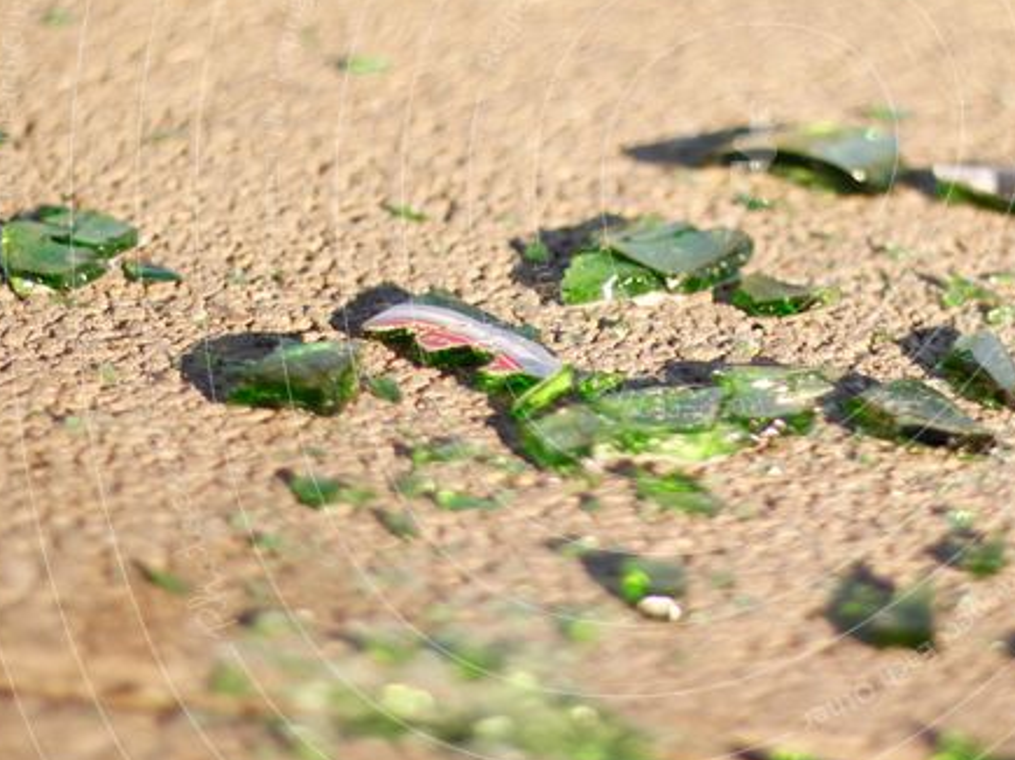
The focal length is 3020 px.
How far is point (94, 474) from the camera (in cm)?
40.7
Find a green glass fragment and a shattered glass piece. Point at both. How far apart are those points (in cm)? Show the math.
Green glass fragment: at (822, 155), depth ~ 49.1 cm
Shattered glass piece: at (463, 336), depth ~ 43.8 cm
Offset in the image plane ~ 6.0 cm
Depth offset = 49.1 - 43.8 = 5.3 cm
Straight-line distance = sqrt(offset in the image plane**2 + depth offset**2) = sqrt(6.0**2 + 5.3**2) = 8.0 cm
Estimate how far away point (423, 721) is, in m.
0.381
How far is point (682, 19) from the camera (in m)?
0.530
